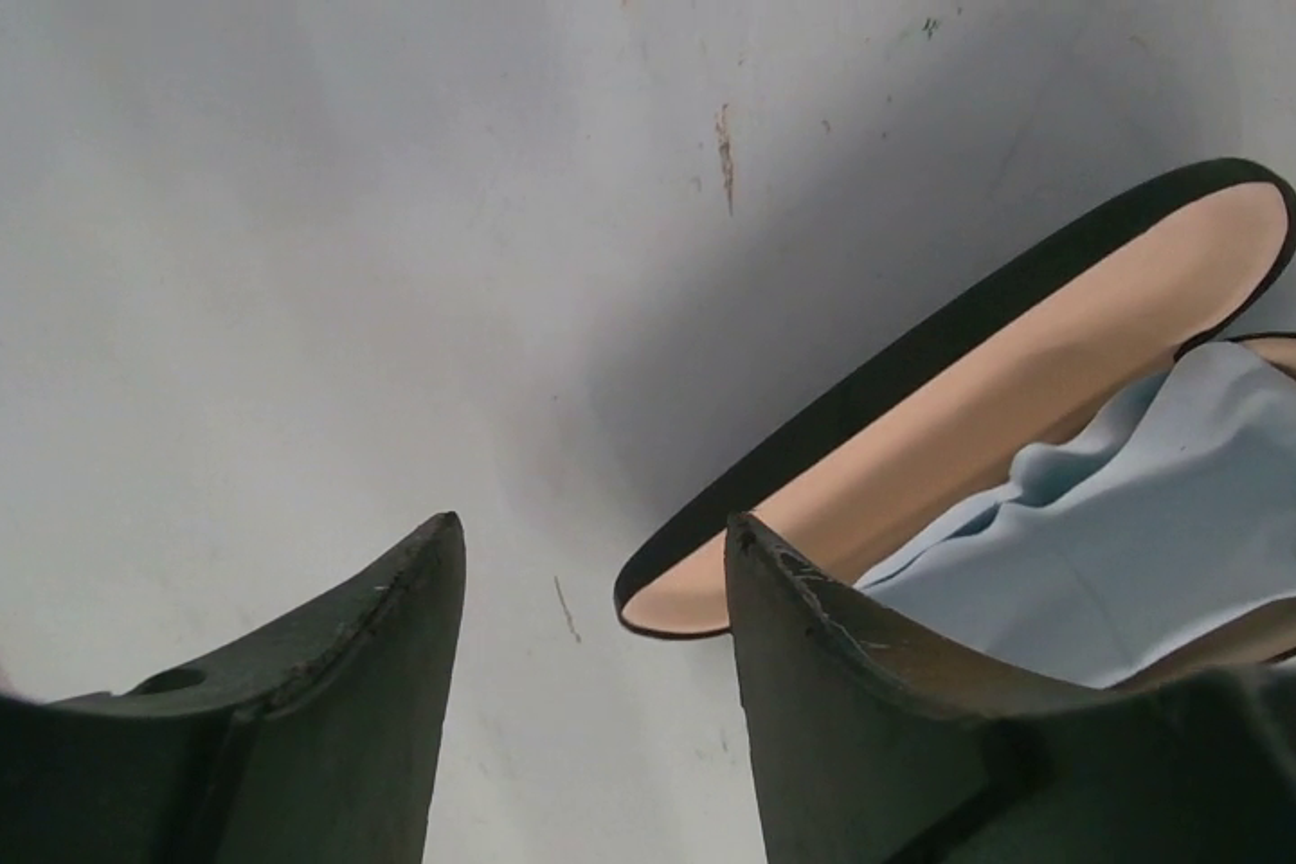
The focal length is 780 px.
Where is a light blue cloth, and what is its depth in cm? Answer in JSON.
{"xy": [1178, 521], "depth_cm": 16.9}
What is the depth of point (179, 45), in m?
0.193
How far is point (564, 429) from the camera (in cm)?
21.7
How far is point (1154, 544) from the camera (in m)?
0.172
